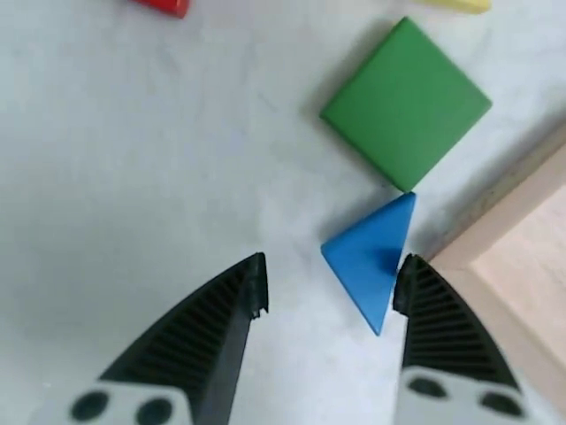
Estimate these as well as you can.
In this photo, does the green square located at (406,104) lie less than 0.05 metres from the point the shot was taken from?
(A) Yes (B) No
B
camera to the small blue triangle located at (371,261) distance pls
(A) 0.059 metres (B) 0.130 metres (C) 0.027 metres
B
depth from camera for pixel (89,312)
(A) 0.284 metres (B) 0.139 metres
B
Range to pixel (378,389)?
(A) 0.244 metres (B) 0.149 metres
B
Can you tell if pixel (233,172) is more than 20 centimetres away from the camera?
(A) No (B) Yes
A
